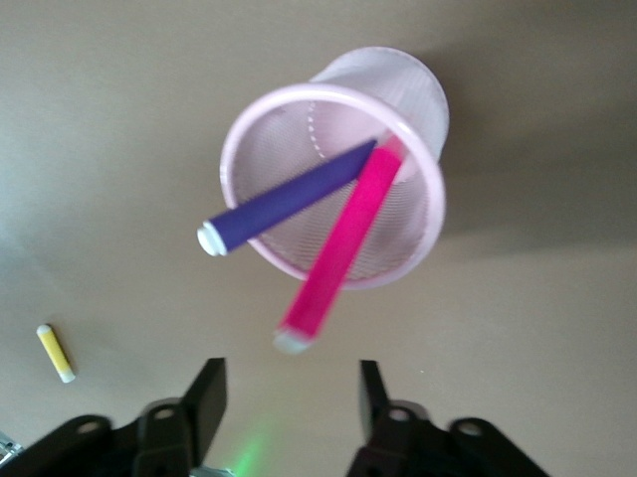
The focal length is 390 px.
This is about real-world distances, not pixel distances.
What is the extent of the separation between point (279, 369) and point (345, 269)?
0.298m

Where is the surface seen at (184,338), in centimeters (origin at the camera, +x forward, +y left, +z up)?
(42.9, 15.3, -11.0)

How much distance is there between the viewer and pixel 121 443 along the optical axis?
0.353 ft

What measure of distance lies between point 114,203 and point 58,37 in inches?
5.16

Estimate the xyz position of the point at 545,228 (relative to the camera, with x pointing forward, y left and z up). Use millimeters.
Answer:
(229, -135, 7)

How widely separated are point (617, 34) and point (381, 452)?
199mm

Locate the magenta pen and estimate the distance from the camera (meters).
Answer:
(343, 243), 0.141 meters

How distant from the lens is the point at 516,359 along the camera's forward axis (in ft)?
0.972

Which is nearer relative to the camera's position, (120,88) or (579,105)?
(579,105)

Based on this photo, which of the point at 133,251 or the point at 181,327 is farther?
the point at 181,327

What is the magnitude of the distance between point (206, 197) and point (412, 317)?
0.613 ft

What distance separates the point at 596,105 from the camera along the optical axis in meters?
0.186

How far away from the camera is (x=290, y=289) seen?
1.080 feet

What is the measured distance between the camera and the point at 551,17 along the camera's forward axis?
172 millimetres

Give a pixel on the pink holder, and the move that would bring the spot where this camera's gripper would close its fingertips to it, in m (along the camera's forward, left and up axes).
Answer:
(289, 137), offset (0.007, 0.003, 0.105)

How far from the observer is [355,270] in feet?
0.538

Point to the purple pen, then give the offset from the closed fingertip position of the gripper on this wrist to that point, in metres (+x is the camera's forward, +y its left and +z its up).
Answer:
[290, 199], offset (-0.022, 0.001, 0.075)

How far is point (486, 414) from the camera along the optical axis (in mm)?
344

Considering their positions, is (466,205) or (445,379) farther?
(445,379)

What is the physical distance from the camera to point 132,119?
0.912 feet
